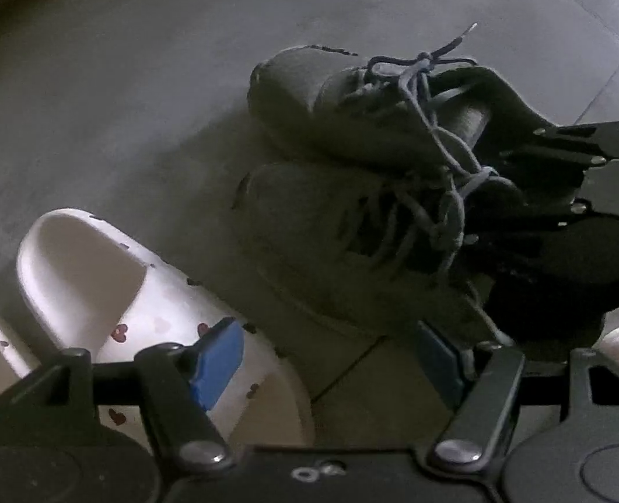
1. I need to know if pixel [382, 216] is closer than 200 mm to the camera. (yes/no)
no
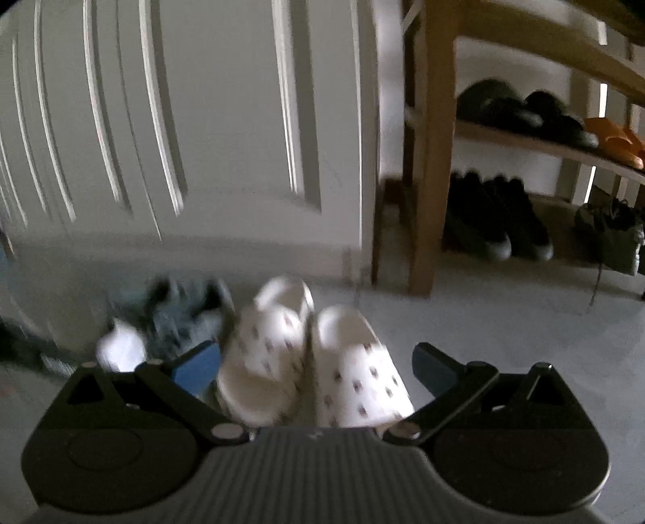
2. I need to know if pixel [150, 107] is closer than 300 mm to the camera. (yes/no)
no
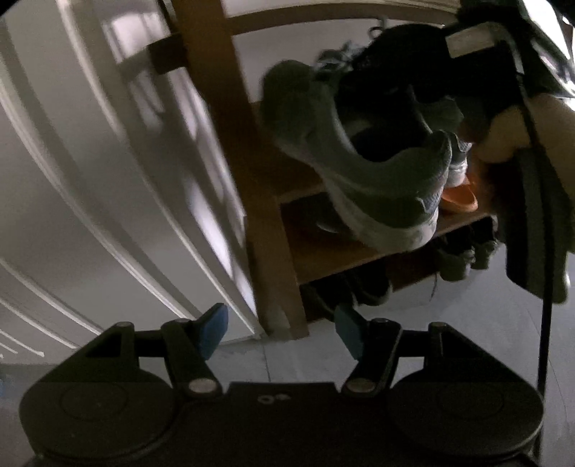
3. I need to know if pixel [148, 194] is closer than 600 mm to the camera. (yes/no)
yes
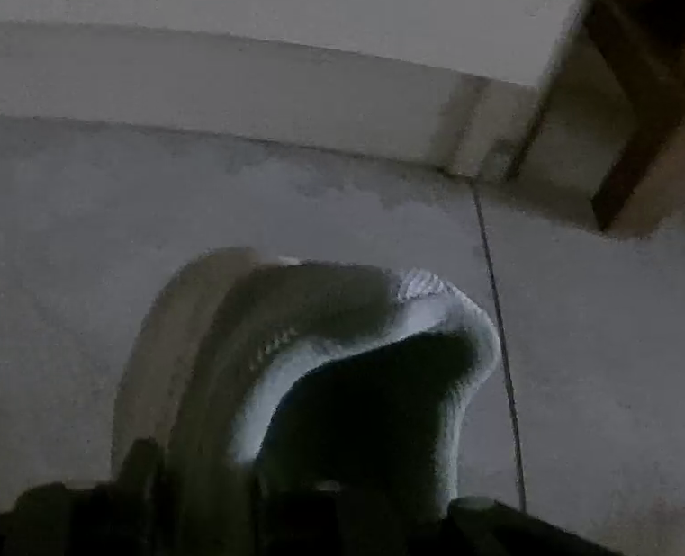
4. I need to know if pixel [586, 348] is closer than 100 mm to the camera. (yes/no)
no
